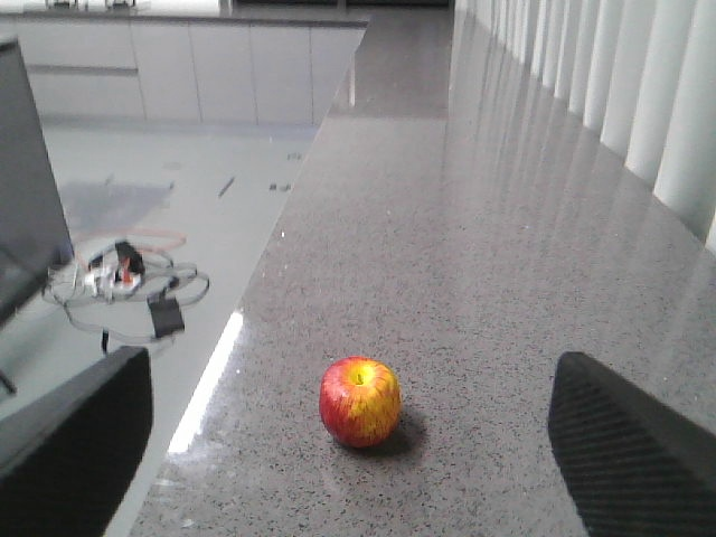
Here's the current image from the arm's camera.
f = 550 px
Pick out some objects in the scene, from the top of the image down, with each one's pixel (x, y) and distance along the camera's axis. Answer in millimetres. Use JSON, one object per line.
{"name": "black power adapter", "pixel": [166, 312], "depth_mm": 2082}
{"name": "red apple", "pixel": [360, 403], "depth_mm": 458}

